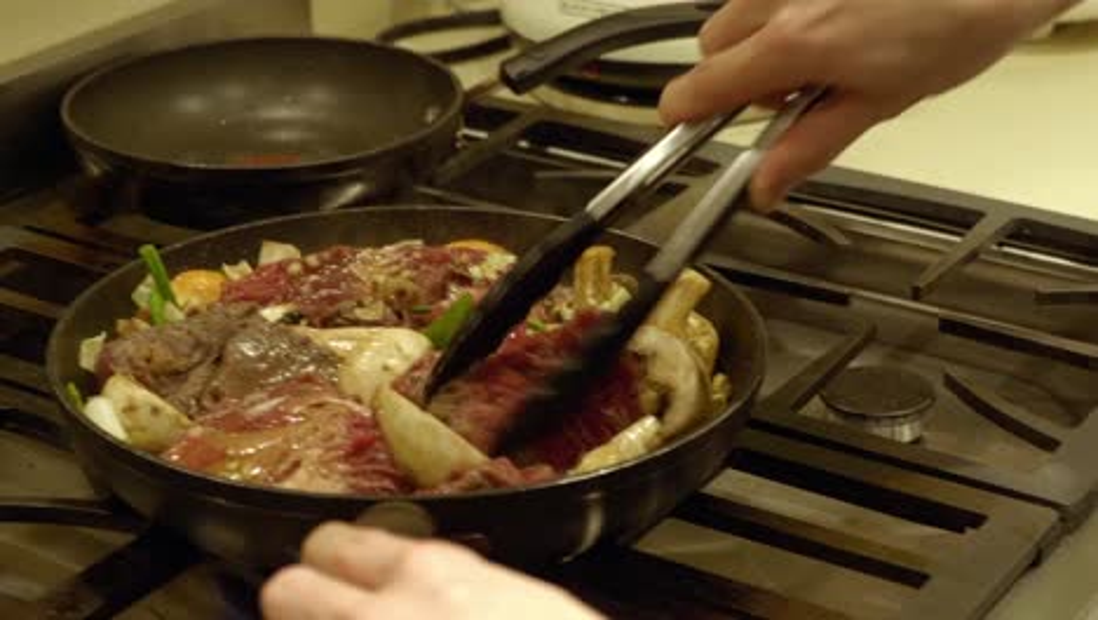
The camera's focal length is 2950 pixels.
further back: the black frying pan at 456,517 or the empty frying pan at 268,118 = The empty frying pan.
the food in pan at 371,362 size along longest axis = 28 centimetres.
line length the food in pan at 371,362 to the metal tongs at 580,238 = 12 centimetres.
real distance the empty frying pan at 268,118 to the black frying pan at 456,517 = 53 centimetres.
